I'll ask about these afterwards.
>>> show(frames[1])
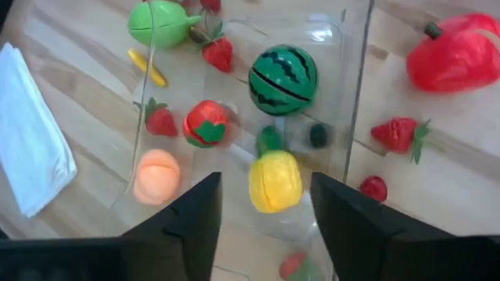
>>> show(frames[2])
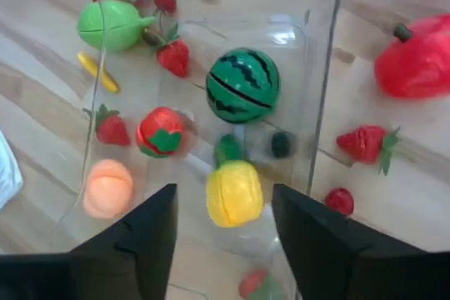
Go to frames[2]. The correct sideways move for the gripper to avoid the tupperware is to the left.
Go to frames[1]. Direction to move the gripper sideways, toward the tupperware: right.
